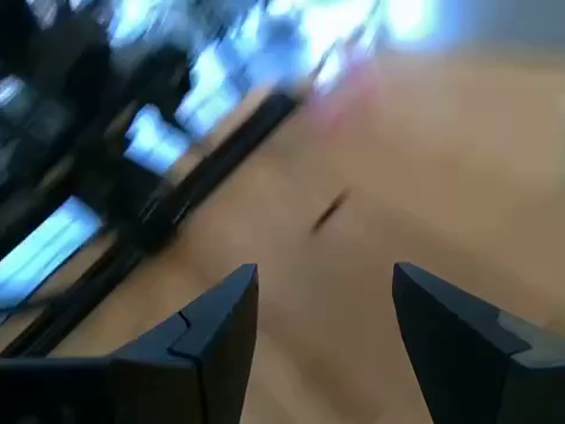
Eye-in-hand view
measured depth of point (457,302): 0.08 m
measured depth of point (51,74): 0.34 m
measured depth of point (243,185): 0.64 m
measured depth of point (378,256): 0.44 m
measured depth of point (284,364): 0.41 m
